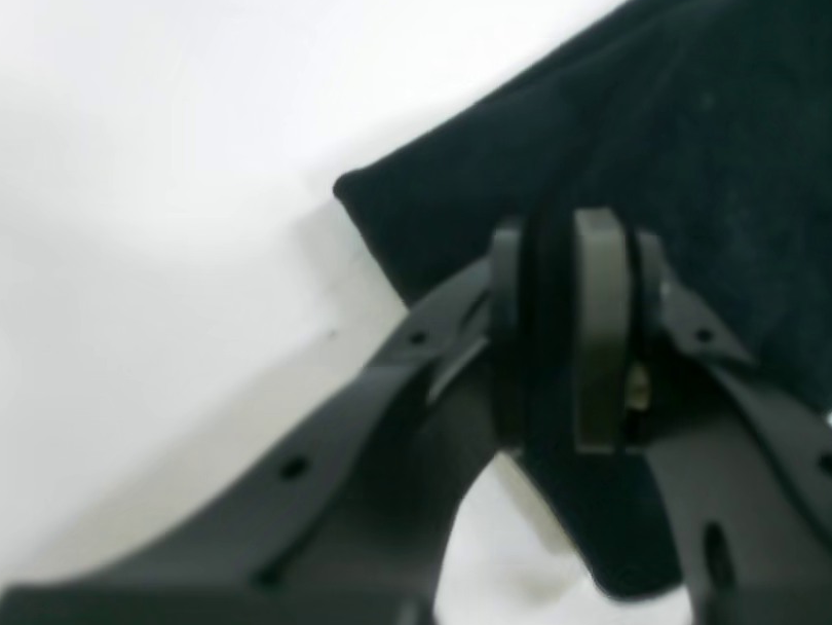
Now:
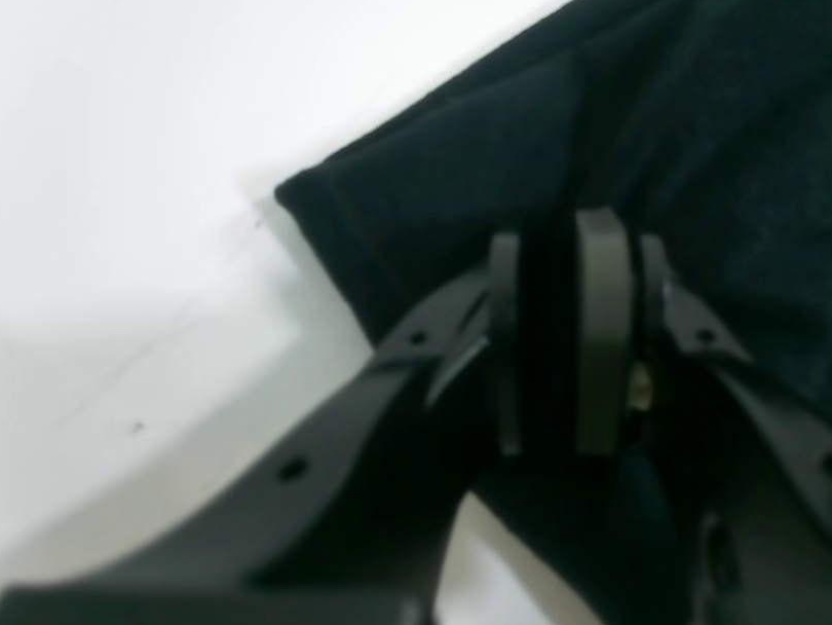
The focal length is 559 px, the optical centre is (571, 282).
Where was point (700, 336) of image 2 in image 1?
on the gripper
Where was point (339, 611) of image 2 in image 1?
on the gripper
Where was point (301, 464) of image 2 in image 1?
on the gripper
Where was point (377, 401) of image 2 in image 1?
on the gripper
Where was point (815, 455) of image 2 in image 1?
on the gripper
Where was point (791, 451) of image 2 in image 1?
on the gripper
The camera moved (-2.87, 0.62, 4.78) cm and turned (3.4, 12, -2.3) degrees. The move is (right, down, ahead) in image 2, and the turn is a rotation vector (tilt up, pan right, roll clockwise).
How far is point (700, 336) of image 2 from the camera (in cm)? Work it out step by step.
Match in image 1: it moves with the camera, so can't triangulate
Depth by eye: about 9.0 cm
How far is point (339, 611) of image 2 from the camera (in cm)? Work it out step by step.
Match in image 1: it moves with the camera, so can't triangulate
Depth by eye: about 4.1 cm
